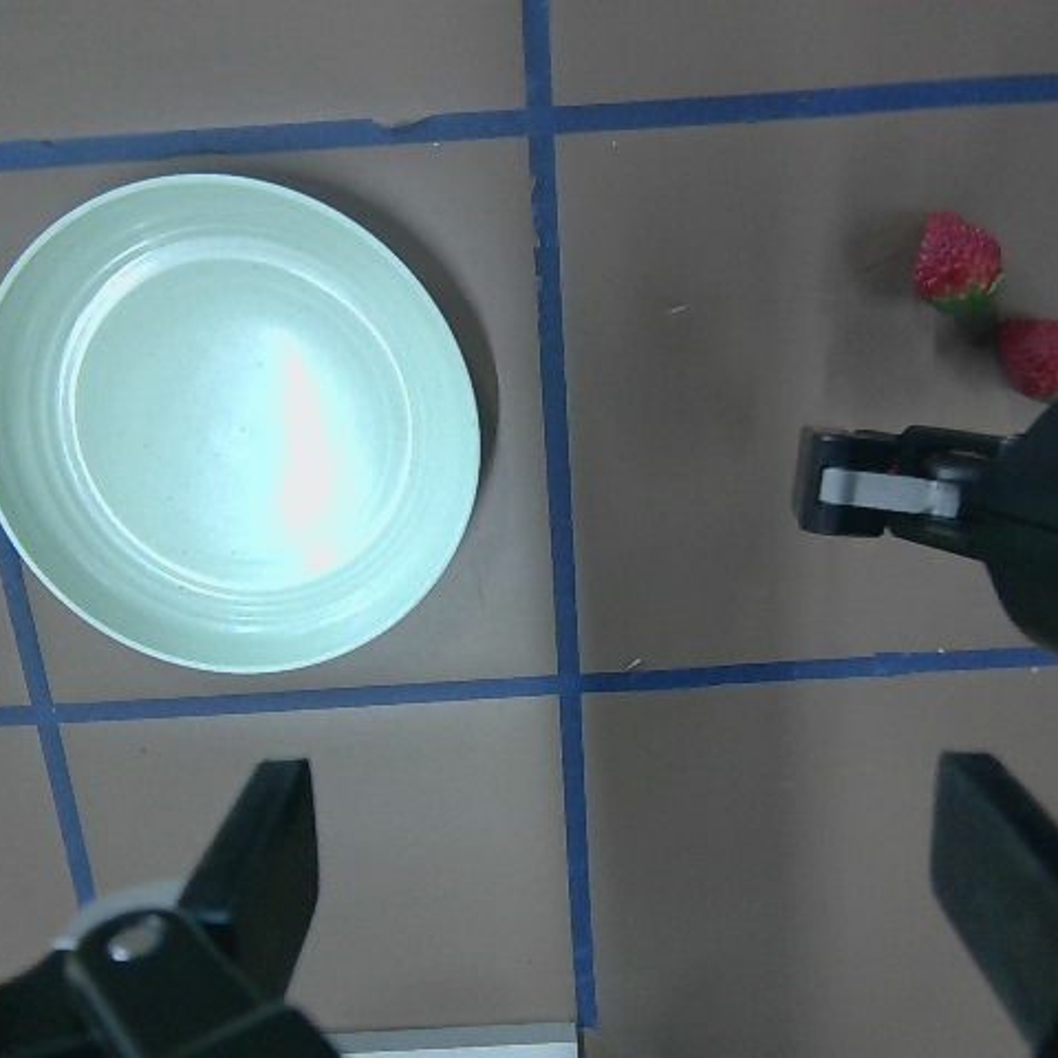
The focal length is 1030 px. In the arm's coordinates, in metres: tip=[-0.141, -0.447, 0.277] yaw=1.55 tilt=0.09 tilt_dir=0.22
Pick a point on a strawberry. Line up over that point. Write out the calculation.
Strawberry: at (959, 276)
Spot straight below the gripper: (576, 421)
Error right in the picture: about 0.143 m
Error up in the picture: about 0.058 m
Picture right, in the arm's axes = (cos(yaw), sin(yaw)) = (cos(1.55), sin(1.55)) = (0.021, 1.000)
Picture up, in the arm's axes = (-sin(yaw), cos(yaw)) = (-1.000, 0.021)
Move = error right * picture right + error up * picture up = 0.143 * (0.021, 1.000) + 0.058 * (-1.000, 0.021) = (-0.055, 0.144) m
Goal = tip + move = (-0.141, -0.447) + (-0.055, 0.144) = (-0.196, -0.303) m
Length of the move = sqrt((-0.055)^2 + 0.144^2) = 0.154 m
Lined up already (within 0.02 m)? 0.154 >= 0.02, so no
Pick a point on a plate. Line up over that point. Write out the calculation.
Plate: at (219, 395)
Spot straight below the gripper: (576, 421)
Error right in the picture: about -0.144 m
Error up in the picture: about 0.015 m
Picture right, in the arm's axes = (cos(yaw), sin(yaw)) = (cos(1.55), sin(1.55)) = (0.021, 1.000)
Picture up, in the arm's axes = (-sin(yaw), cos(yaw)) = (-1.000, 0.021)
Move = error right * picture right + error up * picture up = -0.144 * (0.021, 1.000) + 0.015 * (-1.000, 0.021) = (-0.018, -0.144) m
Goal = tip + move = (-0.141, -0.447) + (-0.018, -0.144) = (-0.159, -0.591) m
Length of the move = sqrt((-0.018)^2 + (-0.144)^2) = 0.145 m
Lined up already (within 0.02 m)? 0.145 >= 0.02, so no
